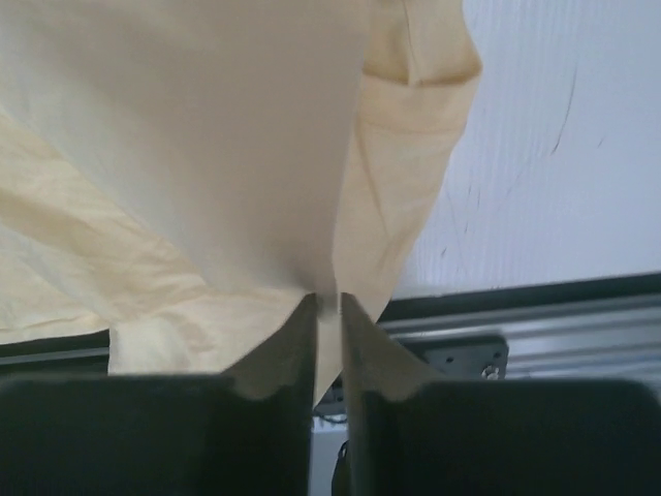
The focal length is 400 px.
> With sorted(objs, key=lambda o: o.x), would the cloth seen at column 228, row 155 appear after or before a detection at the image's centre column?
before
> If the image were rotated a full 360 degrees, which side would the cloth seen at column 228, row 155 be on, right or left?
left
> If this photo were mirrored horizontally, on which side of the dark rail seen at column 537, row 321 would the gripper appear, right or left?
right
